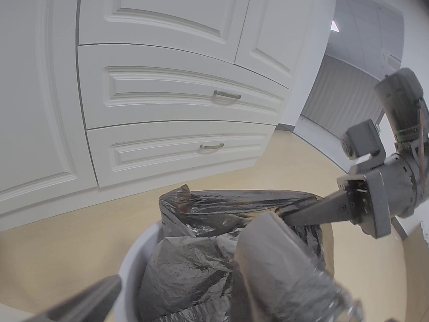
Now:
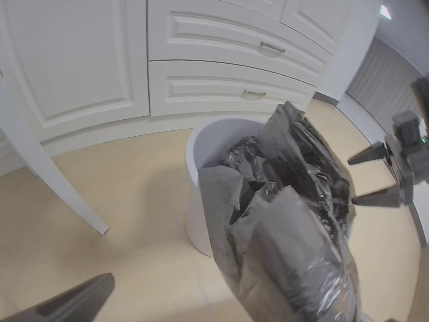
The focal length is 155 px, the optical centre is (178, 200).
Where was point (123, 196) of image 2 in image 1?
[75, 286]
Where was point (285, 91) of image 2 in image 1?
[244, 137]
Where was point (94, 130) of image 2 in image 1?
[41, 206]
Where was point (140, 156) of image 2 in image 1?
[92, 234]
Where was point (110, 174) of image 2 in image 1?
[60, 258]
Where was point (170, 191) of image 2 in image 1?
hidden
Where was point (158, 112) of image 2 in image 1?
[107, 182]
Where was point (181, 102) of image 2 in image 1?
[131, 168]
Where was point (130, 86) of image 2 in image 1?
[70, 159]
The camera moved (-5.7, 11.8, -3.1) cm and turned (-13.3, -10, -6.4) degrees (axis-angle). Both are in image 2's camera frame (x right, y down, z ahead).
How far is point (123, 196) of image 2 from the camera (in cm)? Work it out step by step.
In image 1: (75, 286)
Lens distortion: too large to triangulate
Depth: about 42.2 cm
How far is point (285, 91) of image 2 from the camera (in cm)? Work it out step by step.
In image 1: (244, 137)
Lens distortion: too large to triangulate
Depth: about 49.2 cm
